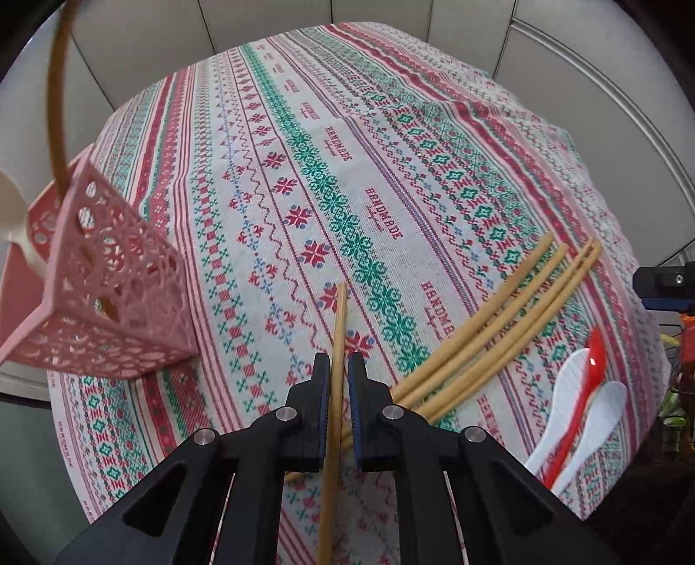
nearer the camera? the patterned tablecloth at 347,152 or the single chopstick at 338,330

Should be the single chopstick.

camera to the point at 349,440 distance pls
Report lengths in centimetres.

Somewhere near 12 cm.

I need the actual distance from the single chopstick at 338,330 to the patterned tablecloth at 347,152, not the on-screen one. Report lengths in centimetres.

Roughly 13 cm in a straight line.

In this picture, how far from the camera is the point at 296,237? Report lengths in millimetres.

The depth is 155 mm.

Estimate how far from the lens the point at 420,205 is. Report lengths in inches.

6 in from the camera.

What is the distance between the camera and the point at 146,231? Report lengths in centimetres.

About 11 cm.

